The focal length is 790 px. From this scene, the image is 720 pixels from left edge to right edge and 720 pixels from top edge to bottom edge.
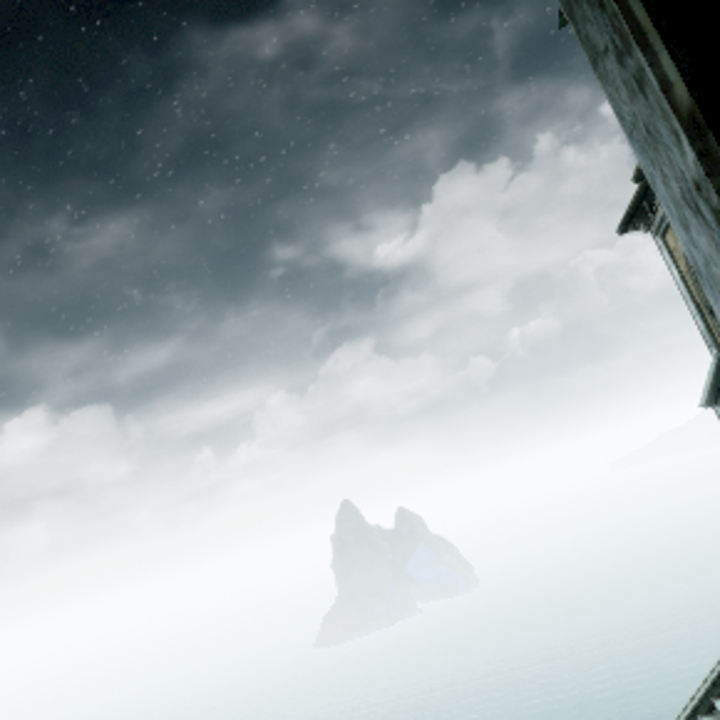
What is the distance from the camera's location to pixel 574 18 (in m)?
1.23

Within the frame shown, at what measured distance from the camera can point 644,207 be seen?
21462mm

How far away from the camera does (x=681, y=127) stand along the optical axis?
97 centimetres

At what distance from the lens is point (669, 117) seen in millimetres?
1002

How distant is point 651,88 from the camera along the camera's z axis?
3.33ft

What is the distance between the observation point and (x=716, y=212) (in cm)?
99

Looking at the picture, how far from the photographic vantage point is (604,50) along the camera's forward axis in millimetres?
1150

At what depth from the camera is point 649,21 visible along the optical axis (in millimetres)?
979

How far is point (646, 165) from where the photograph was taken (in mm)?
1201
